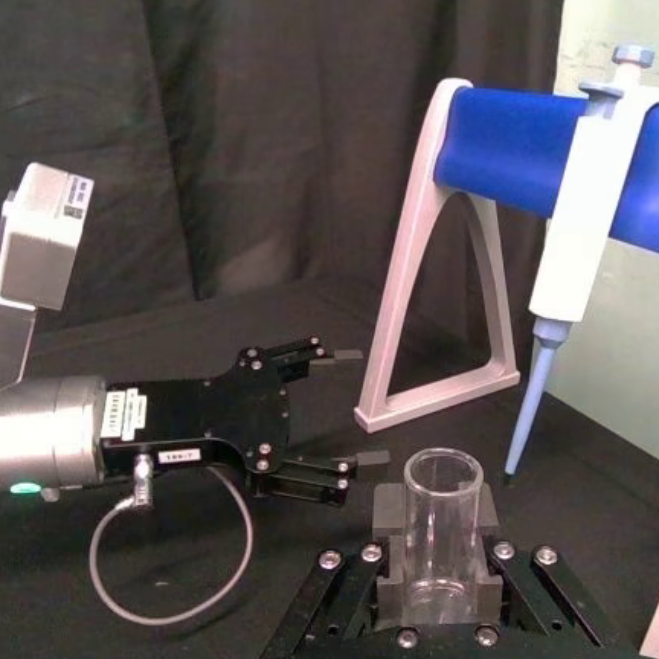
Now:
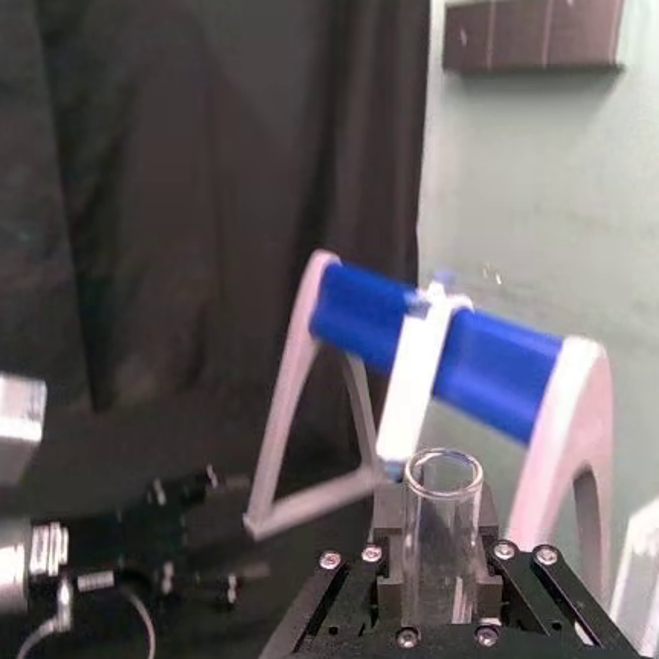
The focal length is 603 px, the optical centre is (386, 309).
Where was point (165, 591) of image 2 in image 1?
[260, 470]
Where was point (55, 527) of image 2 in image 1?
[133, 390]
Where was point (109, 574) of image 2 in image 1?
[195, 451]
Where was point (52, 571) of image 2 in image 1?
[127, 439]
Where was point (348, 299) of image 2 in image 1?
[485, 129]
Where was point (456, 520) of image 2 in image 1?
moved
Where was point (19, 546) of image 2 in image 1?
[86, 406]
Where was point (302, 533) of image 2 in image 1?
[426, 422]
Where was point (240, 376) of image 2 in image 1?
[349, 267]
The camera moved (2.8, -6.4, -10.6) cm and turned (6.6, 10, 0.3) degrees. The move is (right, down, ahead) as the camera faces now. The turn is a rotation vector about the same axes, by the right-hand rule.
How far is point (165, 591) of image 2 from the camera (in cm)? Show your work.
In image 1: (260, 470)
Lens distortion: small
Without the rotation = (260, 470) rotated by (-6.6, -10, -0.3) degrees = (138, 560)
Disparity in y = 560 − 591 = -31 px
Pixels from centre = 560 − 309 = 251 px
Depth = (focal length × move down − pixels from centre × move ahead) / disparity = (603 × (-6.4) − 251 × (-10.6)) / (-31) = (-3859.2 − (-2660.6)) / (-31) = -1198.6 / (-31) = 38.7 cm
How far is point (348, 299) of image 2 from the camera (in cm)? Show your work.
In image 1: (485, 129)
Lens distortion: small
Without the rotation = (485, 129) rotated by (-6.6, -10, -0.3) degrees = (377, 204)
Disparity in y = 204 − 299 = -95 px
Pixels from centre = 204 − 309 = -105 px
Depth = (focal length × move down − pixels from centre × move ahead) / disparity = (603 × (-6.4) − (-105) × (-10.6)) / (-95) = (-3859.2 − 1113) / (-95) = -4972.2 / (-95) = 52.3 cm
